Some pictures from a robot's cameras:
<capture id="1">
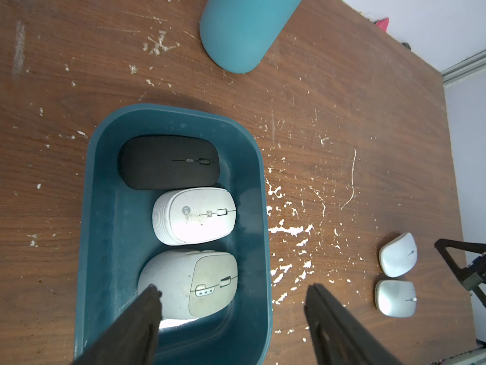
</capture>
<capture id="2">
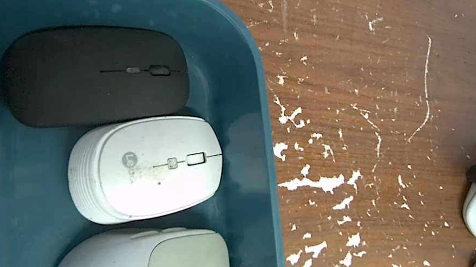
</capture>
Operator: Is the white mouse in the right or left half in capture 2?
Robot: Left
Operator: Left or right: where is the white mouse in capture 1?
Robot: Right
